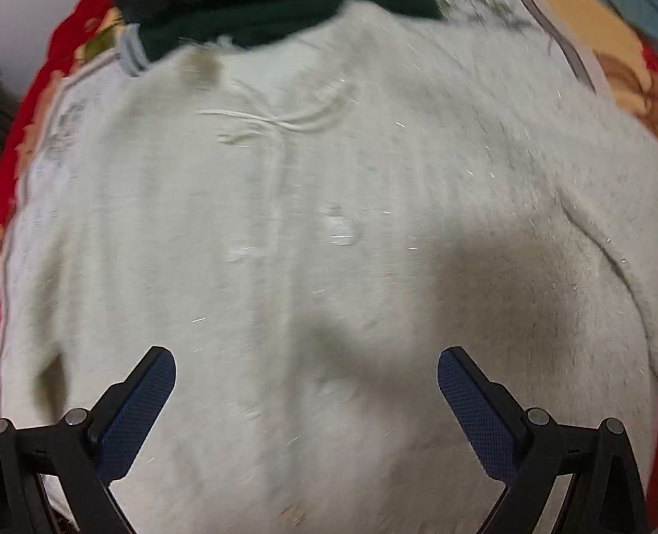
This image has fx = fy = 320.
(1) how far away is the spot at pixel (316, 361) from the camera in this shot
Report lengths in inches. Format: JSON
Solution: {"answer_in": 7.6}
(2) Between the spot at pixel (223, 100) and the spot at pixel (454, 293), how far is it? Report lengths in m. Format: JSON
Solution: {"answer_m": 0.242}
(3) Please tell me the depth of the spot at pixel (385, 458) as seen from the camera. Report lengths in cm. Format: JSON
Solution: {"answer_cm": 16.9}
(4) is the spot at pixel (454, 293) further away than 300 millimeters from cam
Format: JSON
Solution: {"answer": false}
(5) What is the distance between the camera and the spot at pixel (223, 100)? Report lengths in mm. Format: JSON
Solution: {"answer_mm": 241}
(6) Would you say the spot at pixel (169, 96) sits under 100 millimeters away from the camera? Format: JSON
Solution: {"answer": false}
